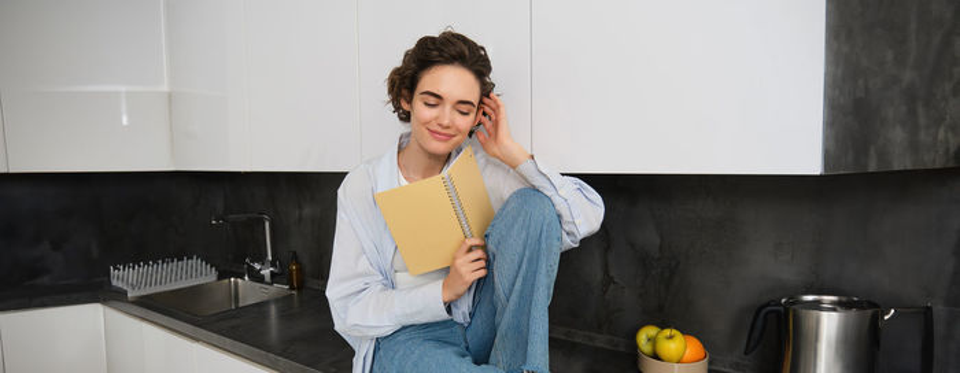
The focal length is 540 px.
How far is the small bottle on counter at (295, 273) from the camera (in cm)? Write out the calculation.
Opposite edges: (293, 251), (296, 290)
Actual size ~ 15.8 cm
Size in the image = sqrt((296 - 293)**2 + (290 - 251)**2) = 39 px
Distance = focal length * actual size / size in the image = 540 * 15.8 / 39 = 218.8 cm
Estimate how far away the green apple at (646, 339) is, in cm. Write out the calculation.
Opposite edges: (652, 324), (646, 355)
Actual size ~ 7.3 cm
Size in the image = sqrt((652 - 646)**2 + (355 - 324)**2) = 32 px
Distance = focal length * actual size / size in the image = 540 * 7.3 / 32 = 123.2 cm
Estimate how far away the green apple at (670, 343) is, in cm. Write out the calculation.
Opposite edges: (670, 328), (670, 362)
Actual size ~ 7.6 cm
Size in the image = 362 - 328 = 34 px
Distance = focal length * actual size / size in the image = 540 * 7.6 / 34 = 120.7 cm
